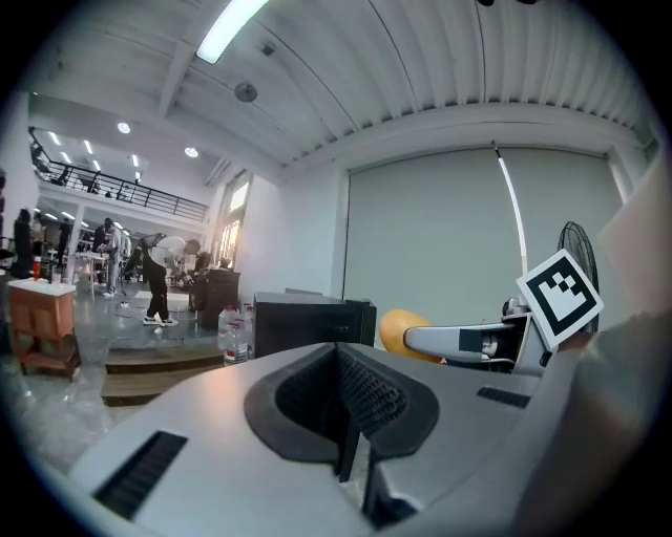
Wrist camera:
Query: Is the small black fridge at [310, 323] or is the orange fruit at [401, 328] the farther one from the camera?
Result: the small black fridge
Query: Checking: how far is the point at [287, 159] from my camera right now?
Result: 229.2 cm
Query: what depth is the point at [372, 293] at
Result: 172.2 cm
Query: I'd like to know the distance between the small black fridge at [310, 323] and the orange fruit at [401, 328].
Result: 40.7 cm
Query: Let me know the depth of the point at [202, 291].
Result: 175.8 cm
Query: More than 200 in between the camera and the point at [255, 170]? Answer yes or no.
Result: no
